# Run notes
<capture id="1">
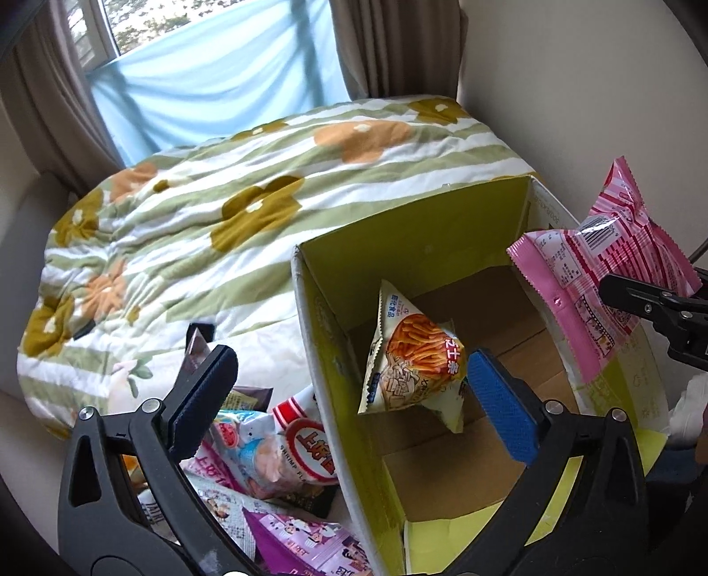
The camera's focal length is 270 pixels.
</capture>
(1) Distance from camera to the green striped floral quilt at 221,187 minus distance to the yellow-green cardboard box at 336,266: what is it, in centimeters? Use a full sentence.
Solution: In this image, the green striped floral quilt at 221,187 is behind the yellow-green cardboard box at 336,266 by roughly 50.9 cm.
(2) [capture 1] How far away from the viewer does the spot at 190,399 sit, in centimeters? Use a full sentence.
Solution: The camera is separated from the spot at 190,399 by 7.0 cm.
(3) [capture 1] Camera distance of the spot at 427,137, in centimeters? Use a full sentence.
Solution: The spot at 427,137 lies at roughly 76.5 cm from the camera.
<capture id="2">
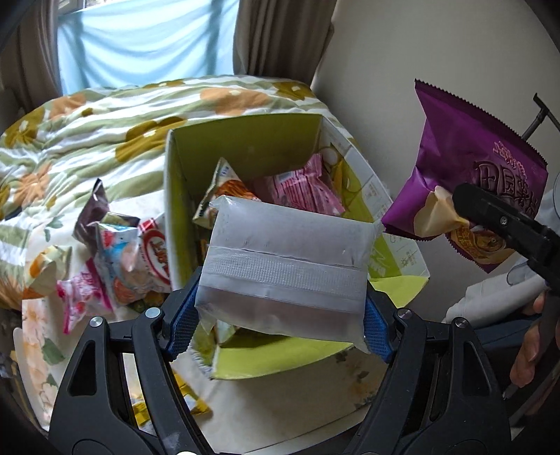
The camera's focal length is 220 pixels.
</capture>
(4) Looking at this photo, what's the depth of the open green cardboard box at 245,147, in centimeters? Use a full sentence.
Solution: The open green cardboard box at 245,147 lies at roughly 33.6 cm from the camera.
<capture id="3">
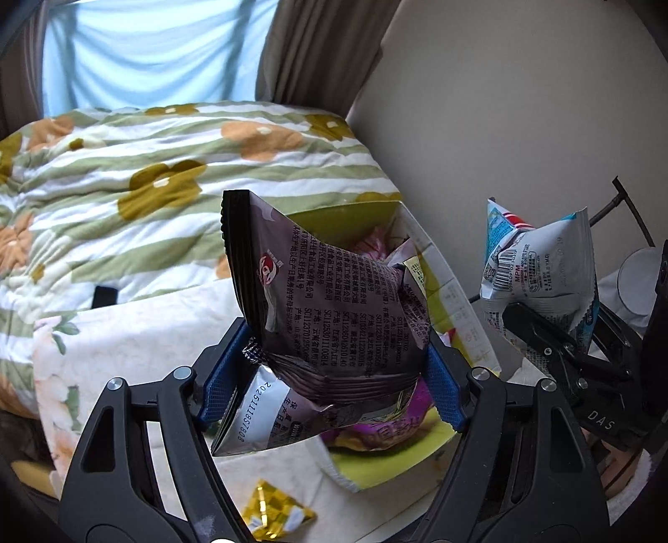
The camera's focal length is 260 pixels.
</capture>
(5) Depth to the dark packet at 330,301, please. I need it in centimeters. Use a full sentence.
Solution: The distance from the camera to the dark packet at 330,301 is 8.0 cm.
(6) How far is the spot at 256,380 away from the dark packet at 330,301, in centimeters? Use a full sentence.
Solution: From the spot at 256,380 to the dark packet at 330,301 it is 4.1 cm.
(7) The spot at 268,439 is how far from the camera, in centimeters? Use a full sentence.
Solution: From the lens, the spot at 268,439 is about 7.4 cm away.
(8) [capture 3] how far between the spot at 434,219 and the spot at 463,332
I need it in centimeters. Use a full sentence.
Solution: The straight-line distance between the spot at 434,219 and the spot at 463,332 is 72.7 cm.
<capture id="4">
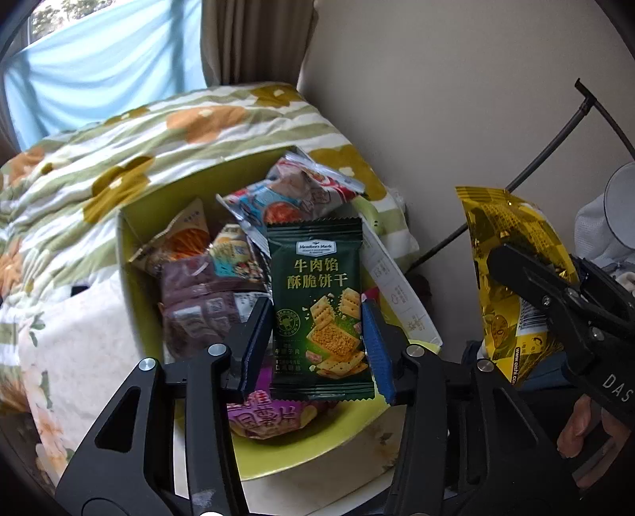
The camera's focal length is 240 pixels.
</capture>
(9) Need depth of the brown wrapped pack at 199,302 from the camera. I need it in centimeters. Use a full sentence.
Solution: The range from the camera to the brown wrapped pack at 199,302 is 16.1 cm.
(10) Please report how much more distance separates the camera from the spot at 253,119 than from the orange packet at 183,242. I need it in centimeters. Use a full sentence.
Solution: From the camera, the spot at 253,119 is more distant than the orange packet at 183,242 by 54.9 cm.
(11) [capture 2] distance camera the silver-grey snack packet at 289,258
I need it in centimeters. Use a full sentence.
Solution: In camera coordinates, the silver-grey snack packet at 289,258 has a depth of 8.3 cm.
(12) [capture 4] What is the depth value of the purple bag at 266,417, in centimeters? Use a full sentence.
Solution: The distance from the camera to the purple bag at 266,417 is 15.6 cm.
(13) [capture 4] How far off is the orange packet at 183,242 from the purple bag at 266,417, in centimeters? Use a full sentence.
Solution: A string stretched from the purple bag at 266,417 to the orange packet at 183,242 would measure 20.7 cm.
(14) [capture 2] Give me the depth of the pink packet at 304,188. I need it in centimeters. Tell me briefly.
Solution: The pink packet at 304,188 sits 30.8 cm from the camera.
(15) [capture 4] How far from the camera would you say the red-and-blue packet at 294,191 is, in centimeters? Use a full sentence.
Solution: The camera depth at the red-and-blue packet at 294,191 is 22.5 cm.
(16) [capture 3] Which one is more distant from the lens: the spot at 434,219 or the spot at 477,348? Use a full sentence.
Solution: Between the spot at 434,219 and the spot at 477,348, the greater distance from the camera belongs to the spot at 434,219.
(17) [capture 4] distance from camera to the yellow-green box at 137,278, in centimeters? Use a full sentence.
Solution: The distance from the camera to the yellow-green box at 137,278 is 20.8 cm.
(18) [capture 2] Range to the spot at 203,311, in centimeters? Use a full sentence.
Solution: The range from the camera to the spot at 203,311 is 8.2 cm.
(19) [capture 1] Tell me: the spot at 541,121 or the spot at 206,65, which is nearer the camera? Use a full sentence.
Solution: Of the two, the spot at 541,121 and the spot at 206,65, the one nearest the camera is the spot at 541,121.
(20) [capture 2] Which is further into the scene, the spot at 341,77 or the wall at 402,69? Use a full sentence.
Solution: Of the spot at 341,77 and the wall at 402,69, the more distant from the viewpoint is the spot at 341,77.
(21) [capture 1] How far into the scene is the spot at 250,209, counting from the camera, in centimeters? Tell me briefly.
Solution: The spot at 250,209 is at a depth of 67.9 cm.
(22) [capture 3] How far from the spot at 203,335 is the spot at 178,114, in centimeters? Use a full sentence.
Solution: A straight line from the spot at 178,114 to the spot at 203,335 would be 93.6 cm long.
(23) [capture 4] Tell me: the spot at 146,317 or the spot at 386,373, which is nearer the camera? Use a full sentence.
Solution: From the camera's viewpoint, the closer of the spot at 146,317 and the spot at 386,373 is the spot at 386,373.
